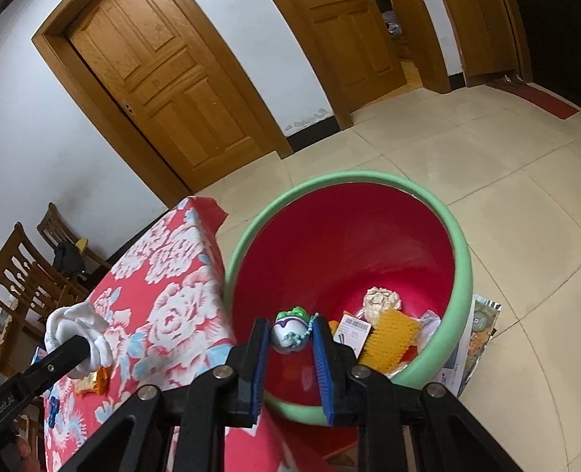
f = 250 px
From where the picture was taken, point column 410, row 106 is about 1.46 m away.
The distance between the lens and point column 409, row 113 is 1.39 m.
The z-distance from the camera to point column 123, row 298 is 0.31 m.
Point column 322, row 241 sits 0.34 m from the camera.
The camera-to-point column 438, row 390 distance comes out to 0.06 m.
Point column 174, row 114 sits 1.55 m from the camera.
